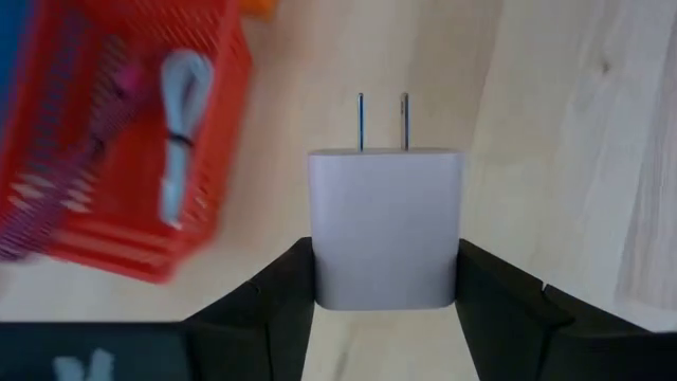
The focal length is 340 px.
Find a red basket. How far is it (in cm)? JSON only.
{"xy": [111, 236], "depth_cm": 19.2}
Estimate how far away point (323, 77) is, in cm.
21.5
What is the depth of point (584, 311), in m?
0.061
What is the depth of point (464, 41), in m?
0.207
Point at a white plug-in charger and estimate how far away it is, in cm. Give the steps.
Pixel: (384, 191)
Endpoints: (311, 202), (459, 202)
Span in the image = 459 − 311 = 148 px
Actual span ≈ 3.9 cm
Distance = focal length × actual span / span in the image = 340 × 3.9 / 148 = 9.0 cm
